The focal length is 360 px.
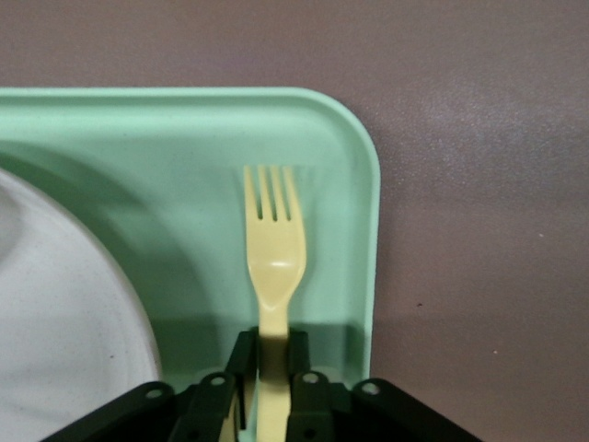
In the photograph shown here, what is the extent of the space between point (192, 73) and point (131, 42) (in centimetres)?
2.8

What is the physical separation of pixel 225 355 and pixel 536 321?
0.141 metres

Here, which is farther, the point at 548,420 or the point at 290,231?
the point at 548,420

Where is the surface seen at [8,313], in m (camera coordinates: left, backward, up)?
(0.130, -0.159, -0.041)

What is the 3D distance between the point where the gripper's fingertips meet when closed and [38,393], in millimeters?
113

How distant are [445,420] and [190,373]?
0.114 metres

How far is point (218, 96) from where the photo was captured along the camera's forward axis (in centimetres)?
13.8

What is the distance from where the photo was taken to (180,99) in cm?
14.1

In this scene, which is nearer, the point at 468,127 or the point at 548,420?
the point at 468,127

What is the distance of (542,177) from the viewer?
0.146 meters

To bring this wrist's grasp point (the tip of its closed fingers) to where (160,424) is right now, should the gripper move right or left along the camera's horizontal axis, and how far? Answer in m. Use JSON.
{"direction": "left", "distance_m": 0.030}

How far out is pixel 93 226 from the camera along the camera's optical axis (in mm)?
153

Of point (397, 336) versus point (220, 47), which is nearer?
point (220, 47)

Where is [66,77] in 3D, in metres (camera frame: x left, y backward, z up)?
(0.096, -0.146, 0.060)

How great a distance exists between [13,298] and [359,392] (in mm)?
155

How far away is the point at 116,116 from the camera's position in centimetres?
14.5

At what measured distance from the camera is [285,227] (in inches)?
5.72

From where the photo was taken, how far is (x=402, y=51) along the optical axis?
0.139 meters

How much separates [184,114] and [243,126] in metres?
0.025

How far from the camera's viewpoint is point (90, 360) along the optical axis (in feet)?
0.532

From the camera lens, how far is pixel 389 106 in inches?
5.65

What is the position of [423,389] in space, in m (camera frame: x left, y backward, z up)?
(-0.060, -0.166, -0.079)

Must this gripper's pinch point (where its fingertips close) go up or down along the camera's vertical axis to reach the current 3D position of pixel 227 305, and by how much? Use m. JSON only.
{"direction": "up", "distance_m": 0.023}

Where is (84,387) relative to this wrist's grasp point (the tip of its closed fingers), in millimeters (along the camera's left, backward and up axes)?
(88, -1, -17)

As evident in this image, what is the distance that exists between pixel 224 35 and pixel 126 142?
2.31 inches
